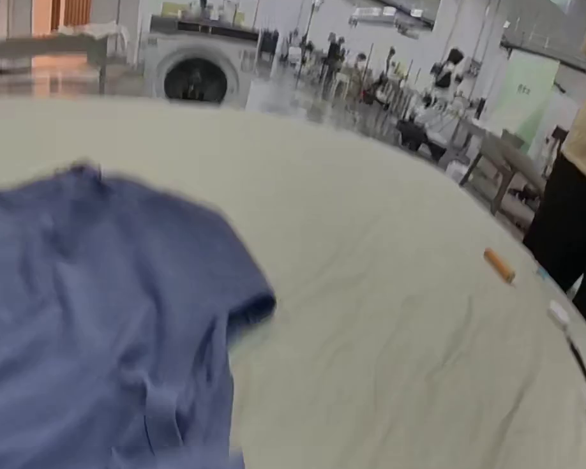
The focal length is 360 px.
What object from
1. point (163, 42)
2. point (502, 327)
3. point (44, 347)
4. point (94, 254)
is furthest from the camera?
point (163, 42)

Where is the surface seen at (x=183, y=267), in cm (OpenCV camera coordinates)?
(-9.0, 2.6, 29.2)

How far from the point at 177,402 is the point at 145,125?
62.6 centimetres

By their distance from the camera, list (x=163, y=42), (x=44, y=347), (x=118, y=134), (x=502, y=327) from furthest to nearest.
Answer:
(x=163, y=42) → (x=118, y=134) → (x=502, y=327) → (x=44, y=347)

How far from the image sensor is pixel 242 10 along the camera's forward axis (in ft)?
21.28

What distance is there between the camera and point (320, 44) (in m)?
7.14

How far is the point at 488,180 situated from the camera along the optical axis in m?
2.12

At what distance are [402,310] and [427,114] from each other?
4.86m

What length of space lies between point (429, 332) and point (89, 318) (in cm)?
33.6

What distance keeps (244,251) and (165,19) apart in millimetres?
1846

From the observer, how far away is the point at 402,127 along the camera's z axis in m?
4.67

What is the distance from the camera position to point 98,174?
0.35m

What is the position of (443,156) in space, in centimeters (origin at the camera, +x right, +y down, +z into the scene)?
(220.7, -119.8, 511.1)

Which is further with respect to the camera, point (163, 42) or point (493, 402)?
point (163, 42)

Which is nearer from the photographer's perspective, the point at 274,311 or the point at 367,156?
the point at 274,311

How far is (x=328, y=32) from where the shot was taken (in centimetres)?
704.2

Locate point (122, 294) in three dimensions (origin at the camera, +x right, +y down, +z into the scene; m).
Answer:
(-0.132, 0.044, 0.258)

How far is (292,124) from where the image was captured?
986 millimetres

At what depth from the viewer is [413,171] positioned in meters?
0.98

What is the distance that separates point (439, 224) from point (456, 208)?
0.19 m

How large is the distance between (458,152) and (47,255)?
690.7 centimetres

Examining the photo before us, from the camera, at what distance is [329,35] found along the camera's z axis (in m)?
7.07

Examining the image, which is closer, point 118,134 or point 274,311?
point 274,311
